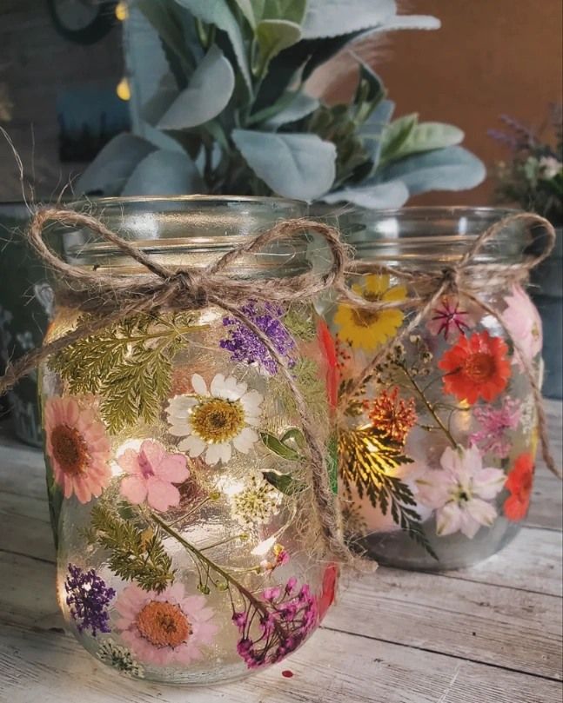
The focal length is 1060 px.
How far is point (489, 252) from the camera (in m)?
0.35
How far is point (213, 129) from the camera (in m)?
0.41
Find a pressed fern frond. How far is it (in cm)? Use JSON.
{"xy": [125, 365], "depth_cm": 27.9}
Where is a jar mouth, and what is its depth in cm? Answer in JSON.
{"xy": [187, 232], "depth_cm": 28.1}
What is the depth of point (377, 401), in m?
0.35
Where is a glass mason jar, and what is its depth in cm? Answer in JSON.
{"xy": [187, 458], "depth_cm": 27.9}
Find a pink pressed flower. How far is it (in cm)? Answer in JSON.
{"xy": [77, 447], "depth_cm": 28.8}
